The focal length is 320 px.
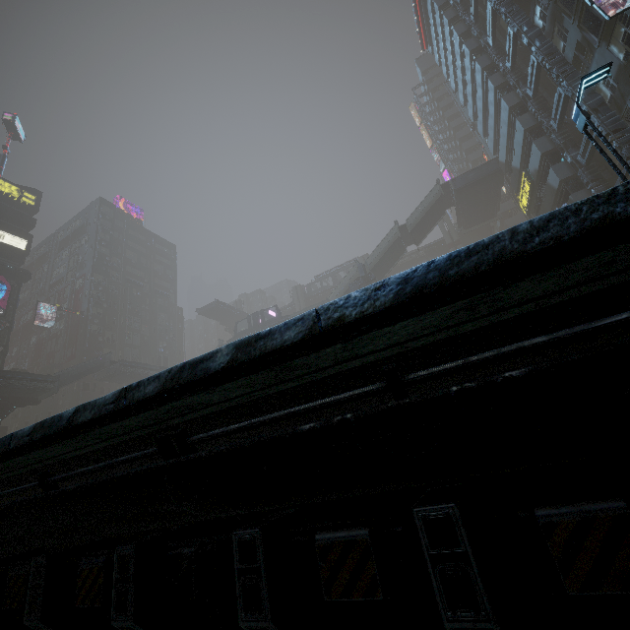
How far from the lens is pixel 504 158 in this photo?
111 feet

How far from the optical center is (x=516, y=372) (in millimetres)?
1662

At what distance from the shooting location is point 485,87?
105 feet

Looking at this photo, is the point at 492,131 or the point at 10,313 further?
the point at 10,313

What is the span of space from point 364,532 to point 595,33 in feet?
104

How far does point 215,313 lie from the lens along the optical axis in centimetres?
6275

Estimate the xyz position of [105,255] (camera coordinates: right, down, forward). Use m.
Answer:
(-36.25, -10.32, 54.59)

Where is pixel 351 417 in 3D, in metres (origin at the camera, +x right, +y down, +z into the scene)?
(0.23, 0.65, 2.00)

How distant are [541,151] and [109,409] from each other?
33.9 metres

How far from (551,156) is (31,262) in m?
86.5

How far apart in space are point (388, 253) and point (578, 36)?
24652mm

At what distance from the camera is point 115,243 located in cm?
5906

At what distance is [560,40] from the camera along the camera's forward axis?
23.2 metres

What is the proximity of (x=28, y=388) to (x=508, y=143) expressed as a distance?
54.1 meters

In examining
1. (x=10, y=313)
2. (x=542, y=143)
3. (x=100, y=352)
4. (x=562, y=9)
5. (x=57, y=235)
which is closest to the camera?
(x=562, y=9)

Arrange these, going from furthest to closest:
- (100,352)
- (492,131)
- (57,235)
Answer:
(57,235)
(100,352)
(492,131)

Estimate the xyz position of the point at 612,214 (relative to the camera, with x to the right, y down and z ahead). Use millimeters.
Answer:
(897, -304, 949)

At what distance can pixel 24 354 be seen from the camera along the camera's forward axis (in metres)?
53.8

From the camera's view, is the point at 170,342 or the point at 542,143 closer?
the point at 542,143

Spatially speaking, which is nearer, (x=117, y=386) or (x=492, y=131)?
(x=492, y=131)

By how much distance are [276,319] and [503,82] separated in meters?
36.2

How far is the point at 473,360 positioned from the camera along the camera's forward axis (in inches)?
71.7

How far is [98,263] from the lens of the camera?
5291 centimetres
